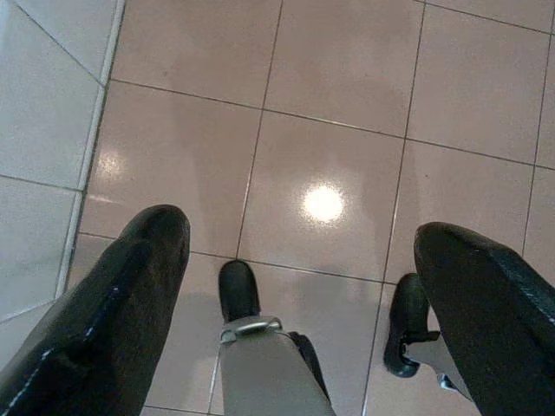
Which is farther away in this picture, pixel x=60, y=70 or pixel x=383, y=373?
Pixel x=383, y=373
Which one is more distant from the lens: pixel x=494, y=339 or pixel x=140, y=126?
Pixel x=140, y=126
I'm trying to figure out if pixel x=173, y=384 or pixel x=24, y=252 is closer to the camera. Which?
Pixel x=24, y=252
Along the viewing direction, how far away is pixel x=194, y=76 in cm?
64.7 centimetres
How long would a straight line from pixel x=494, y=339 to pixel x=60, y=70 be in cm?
60.0 centimetres
